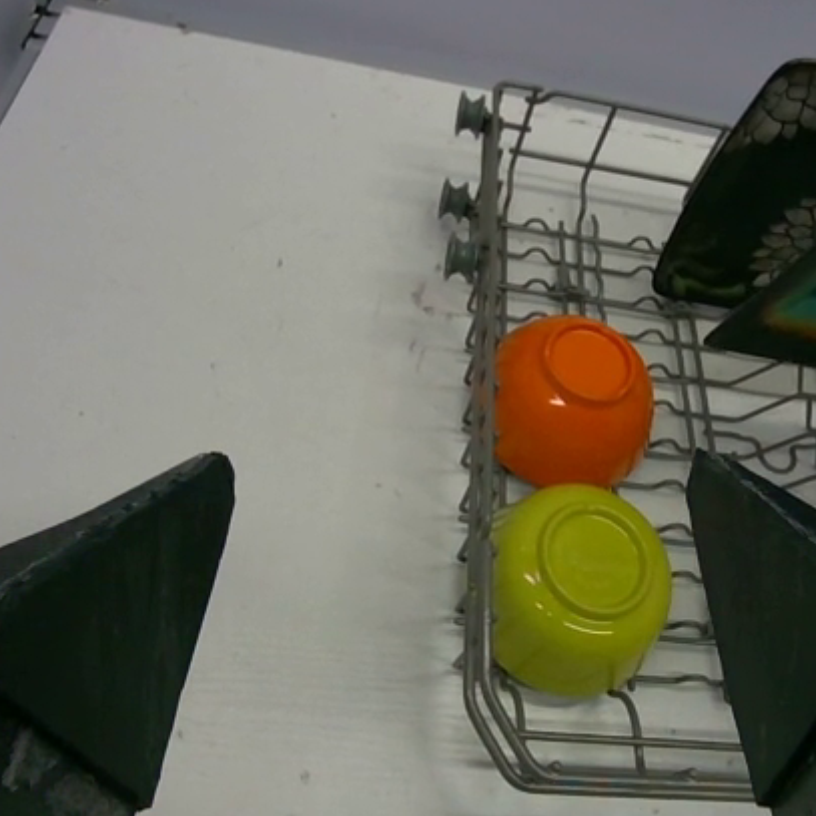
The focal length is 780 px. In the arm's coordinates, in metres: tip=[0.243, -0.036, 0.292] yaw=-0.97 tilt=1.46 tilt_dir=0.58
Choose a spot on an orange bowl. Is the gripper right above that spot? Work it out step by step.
Orange bowl: pixel (574, 385)
Going straight down, the gripper lands at: (351, 767)
Gap right in the picture ≈ 0.101 m
Gap up in the picture ≈ 0.189 m
Picture right, in the arm's axes = (cos(yaw), sin(yaw)) = (cos(-0.97), sin(-0.97)) = (0.565, -0.825)
Picture up, in the arm's axes = (-sin(yaw), cos(yaw)) = (0.825, 0.565)
Move = gap right · picture right + gap up · picture up = 0.101 · (0.565, -0.825) + 0.189 · (0.825, 0.565) = (0.213, 0.023) m
New position = tip + move = (0.243, -0.036) + (0.213, 0.023) = (0.456, -0.013) m
Distance to move = √(0.213² + 0.023²) = 0.214 m
Lined up (within 0.02 m)? 0.214 ≥ 0.02, so no
